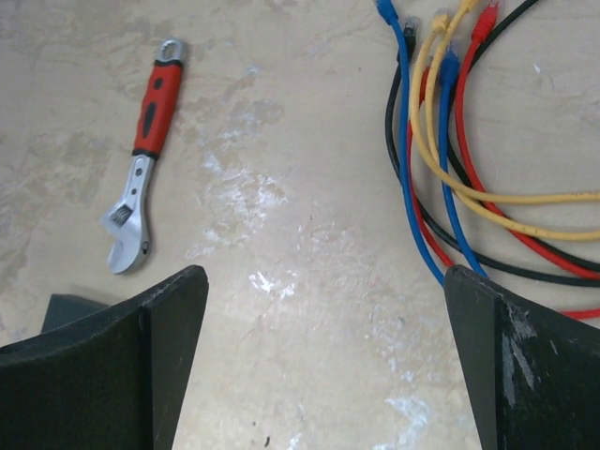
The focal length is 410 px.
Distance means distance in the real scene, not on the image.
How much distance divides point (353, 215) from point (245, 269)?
11.0 cm

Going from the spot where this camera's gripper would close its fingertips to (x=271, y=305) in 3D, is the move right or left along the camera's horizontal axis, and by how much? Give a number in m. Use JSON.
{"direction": "left", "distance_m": 0.033}

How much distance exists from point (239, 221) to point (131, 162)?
0.155m

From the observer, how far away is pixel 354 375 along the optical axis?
31.4 cm

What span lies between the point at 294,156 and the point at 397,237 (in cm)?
12.2

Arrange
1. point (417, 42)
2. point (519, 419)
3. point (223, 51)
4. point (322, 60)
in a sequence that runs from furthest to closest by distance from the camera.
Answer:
point (223, 51) > point (322, 60) > point (417, 42) > point (519, 419)

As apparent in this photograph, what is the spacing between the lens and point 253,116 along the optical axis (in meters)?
0.401

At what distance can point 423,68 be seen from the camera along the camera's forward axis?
0.301 metres

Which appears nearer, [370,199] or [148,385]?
[148,385]

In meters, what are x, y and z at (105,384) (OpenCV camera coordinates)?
(-0.039, 0.032, 0.083)

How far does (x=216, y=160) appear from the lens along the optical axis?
1.339ft

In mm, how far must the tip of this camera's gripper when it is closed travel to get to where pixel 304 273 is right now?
201

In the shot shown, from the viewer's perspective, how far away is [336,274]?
1.103ft

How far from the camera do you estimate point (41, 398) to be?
66mm

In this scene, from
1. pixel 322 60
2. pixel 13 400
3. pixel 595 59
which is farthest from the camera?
pixel 322 60

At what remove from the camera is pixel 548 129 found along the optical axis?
0.961 feet

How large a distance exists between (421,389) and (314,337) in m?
0.092

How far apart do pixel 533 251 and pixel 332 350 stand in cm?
17.0

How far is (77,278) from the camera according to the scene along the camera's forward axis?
17.67 inches

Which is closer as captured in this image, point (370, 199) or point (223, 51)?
point (370, 199)

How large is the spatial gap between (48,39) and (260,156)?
1.236 ft

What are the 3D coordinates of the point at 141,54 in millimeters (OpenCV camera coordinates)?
(-181, -195, 480)

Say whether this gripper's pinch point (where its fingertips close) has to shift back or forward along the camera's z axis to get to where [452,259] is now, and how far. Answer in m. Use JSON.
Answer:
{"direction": "forward", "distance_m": 0.153}

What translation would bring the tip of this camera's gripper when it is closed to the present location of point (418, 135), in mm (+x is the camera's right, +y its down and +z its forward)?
(76, -92, 139)

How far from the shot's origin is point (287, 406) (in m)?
0.331

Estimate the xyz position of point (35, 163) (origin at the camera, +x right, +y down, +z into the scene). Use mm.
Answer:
(-319, -74, 513)
